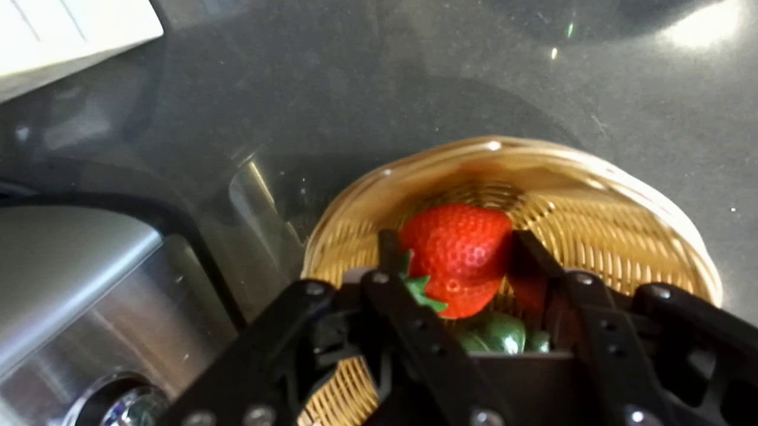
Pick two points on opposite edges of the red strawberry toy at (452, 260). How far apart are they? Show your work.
Real size: about 3.6 cm
Endpoints: (411, 255), (506, 268)
Size in the image = sqrt((506 - 411)^2 + (268 - 255)^2) = 96 px
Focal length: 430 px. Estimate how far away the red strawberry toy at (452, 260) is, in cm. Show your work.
Distance = focal length * real size / size in the image = 430 * 3.6 / 96 = 16.1 cm
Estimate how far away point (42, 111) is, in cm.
23.1
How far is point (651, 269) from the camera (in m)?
0.158
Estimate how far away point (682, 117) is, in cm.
17.0
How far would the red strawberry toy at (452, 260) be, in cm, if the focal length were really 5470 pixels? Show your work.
Distance = focal length * real size / size in the image = 5470 * 3.6 / 96 = 205.1 cm
